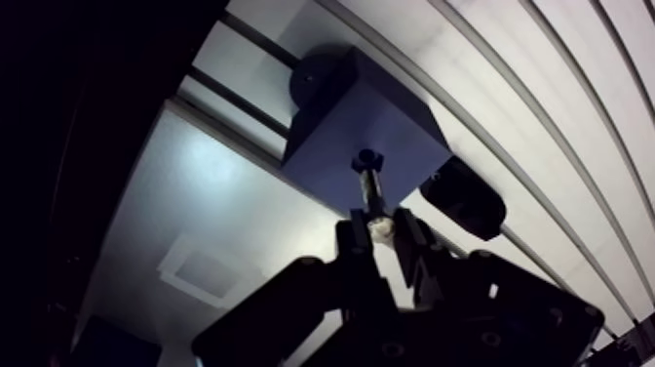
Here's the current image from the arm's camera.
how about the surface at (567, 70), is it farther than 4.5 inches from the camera Yes
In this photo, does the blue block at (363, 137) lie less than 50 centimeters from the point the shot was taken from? Yes
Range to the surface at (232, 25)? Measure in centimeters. 24.6 centimeters
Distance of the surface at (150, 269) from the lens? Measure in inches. 15.0 inches
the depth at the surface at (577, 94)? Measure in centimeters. 24.8 centimeters
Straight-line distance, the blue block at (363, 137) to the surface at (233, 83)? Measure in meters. 0.115 meters
